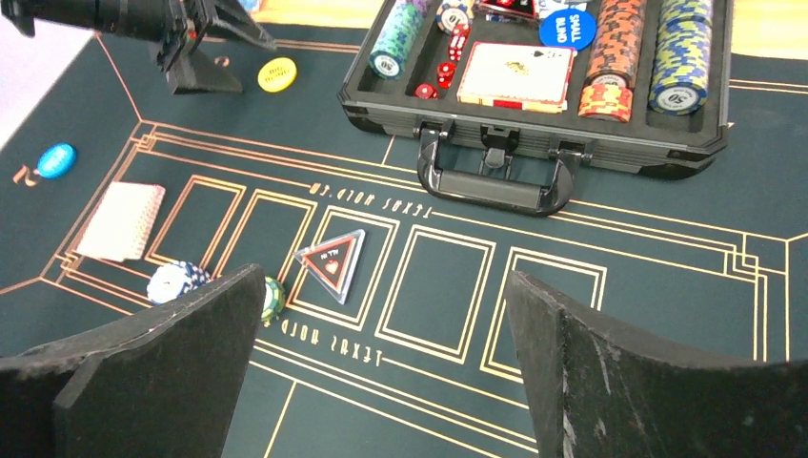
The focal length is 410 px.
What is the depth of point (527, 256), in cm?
35.2
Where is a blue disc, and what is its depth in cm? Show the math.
Position in the image: (568, 29)
Edges: (541, 24), (596, 32)
Apparent size = √((596 − 541)² + (32 − 24)²) = 56 px
Real size ≈ 4.8 cm
Depth = focal length × real size / apparent size = 410 × 4.8 / 56 = 35.1 cm
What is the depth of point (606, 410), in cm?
7.6
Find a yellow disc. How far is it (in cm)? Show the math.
Position in the image: (278, 72)
Edges: (263, 89), (292, 60)
Apparent size = √((292 − 263)² + (89 − 60)²) = 41 px
Real size ≈ 5.2 cm
Depth = focal length × real size / apparent size = 410 × 5.2 / 41 = 52.0 cm
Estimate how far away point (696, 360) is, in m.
0.066
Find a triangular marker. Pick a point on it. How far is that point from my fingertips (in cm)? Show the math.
Where the fingertips would meet: pixel (383, 276), depth ≈ 14.9 cm
Triangular marker: pixel (329, 258), depth ≈ 37.9 cm
Ahead = object depth − fingertip depth = 37.9 − 14.9 = 23.0 cm
Right of the fingertips ≈ -5.9 cm
Down from the fingertips ≈ 1.1 cm
Straight-line distance = √(ahead² + right² + down²) = √(23.0² + (-5.9)² + 1.1²) = 23.8 cm
